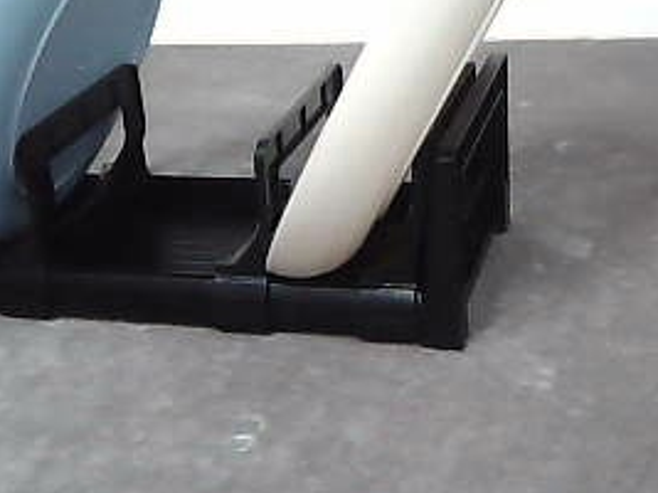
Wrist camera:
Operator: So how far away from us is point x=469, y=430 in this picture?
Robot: roughly 37.2cm
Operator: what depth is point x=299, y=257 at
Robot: roughly 41.8cm
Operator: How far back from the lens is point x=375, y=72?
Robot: roughly 36.1cm
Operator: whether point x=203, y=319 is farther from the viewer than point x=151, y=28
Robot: no
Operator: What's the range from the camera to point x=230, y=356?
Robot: roughly 43.2cm
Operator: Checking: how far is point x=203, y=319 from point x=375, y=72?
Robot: roughly 14.1cm
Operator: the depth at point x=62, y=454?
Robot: roughly 38.2cm
